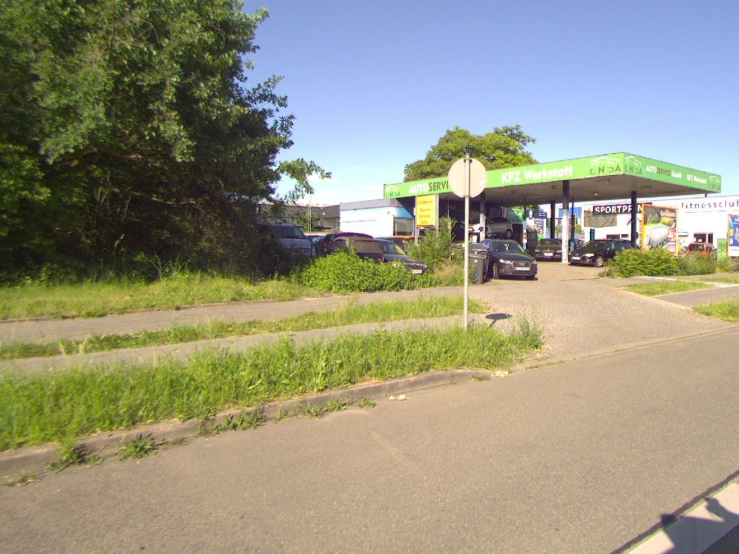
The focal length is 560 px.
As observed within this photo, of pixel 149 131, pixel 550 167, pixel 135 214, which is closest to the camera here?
pixel 149 131

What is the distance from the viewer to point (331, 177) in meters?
14.2

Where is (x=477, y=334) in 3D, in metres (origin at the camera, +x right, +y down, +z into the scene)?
(1.57, 0.80, 7.98)

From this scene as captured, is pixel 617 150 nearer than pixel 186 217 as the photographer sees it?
No

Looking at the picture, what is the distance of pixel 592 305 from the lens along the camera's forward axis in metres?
14.2

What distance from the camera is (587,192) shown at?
127ft

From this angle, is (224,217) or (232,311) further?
(224,217)

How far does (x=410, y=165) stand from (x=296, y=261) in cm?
4216

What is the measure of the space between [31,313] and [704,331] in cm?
1240

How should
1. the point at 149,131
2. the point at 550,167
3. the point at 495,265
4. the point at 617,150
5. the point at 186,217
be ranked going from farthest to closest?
1. the point at 550,167
2. the point at 617,150
3. the point at 495,265
4. the point at 186,217
5. the point at 149,131

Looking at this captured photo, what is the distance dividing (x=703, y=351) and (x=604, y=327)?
2.29 meters

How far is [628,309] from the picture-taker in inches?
531

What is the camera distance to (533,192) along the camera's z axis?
39186mm

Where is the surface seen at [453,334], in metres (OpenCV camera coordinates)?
(1.21, 0.79, 7.92)

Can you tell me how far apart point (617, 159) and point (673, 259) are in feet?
18.9

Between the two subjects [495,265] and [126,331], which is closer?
[126,331]

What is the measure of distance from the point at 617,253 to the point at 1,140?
23518 millimetres

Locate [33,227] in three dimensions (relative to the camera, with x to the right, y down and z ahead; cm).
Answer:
(-799, -116, 1388)

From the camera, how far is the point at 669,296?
1688 cm

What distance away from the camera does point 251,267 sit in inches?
804

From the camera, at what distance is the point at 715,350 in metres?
8.50

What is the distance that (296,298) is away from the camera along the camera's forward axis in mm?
13891

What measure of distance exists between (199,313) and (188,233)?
8773mm
